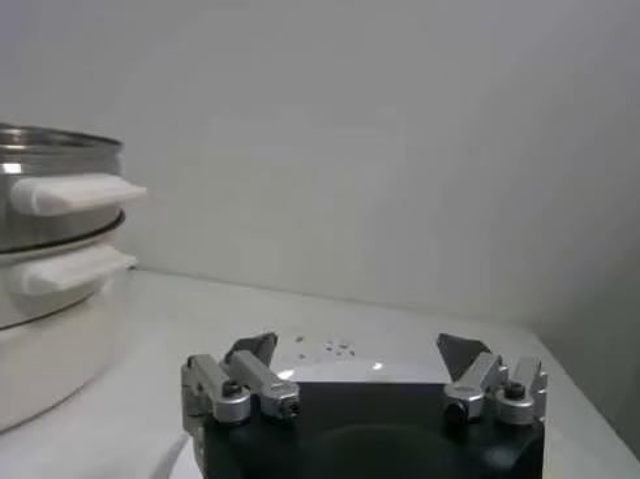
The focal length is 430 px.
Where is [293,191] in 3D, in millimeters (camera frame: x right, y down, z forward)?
(-38, -71, 639)

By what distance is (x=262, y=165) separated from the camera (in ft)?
2.095

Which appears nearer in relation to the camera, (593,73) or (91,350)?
(91,350)

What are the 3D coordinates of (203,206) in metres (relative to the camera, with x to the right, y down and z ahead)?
(-0.179, -0.052, 0.671)

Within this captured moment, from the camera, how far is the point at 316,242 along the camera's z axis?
0.652 metres

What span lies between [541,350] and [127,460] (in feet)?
1.739

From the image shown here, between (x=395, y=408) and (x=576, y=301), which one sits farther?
(x=576, y=301)

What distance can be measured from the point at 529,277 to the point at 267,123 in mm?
445

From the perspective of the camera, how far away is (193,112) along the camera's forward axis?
0.642m

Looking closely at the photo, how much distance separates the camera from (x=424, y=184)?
602mm

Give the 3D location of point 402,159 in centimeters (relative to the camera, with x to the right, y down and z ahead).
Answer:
(11.7, -11.3, 59.9)

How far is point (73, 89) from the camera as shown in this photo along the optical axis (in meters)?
0.671

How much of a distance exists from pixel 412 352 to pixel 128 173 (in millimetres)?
507

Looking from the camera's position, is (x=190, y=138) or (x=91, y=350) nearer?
(x=91, y=350)

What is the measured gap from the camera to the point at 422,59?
1.846ft

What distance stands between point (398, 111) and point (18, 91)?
595 millimetres

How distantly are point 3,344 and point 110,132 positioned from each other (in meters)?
0.453

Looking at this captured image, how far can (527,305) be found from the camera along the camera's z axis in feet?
2.043

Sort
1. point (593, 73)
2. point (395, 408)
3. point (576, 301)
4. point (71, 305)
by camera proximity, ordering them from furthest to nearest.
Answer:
point (576, 301) → point (593, 73) → point (71, 305) → point (395, 408)

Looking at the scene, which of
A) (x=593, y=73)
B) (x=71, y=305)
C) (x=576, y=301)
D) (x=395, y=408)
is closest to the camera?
(x=395, y=408)

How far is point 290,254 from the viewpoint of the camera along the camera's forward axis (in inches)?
26.14

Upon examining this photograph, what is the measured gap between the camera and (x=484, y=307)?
0.635 metres

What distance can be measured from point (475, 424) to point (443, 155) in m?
0.496
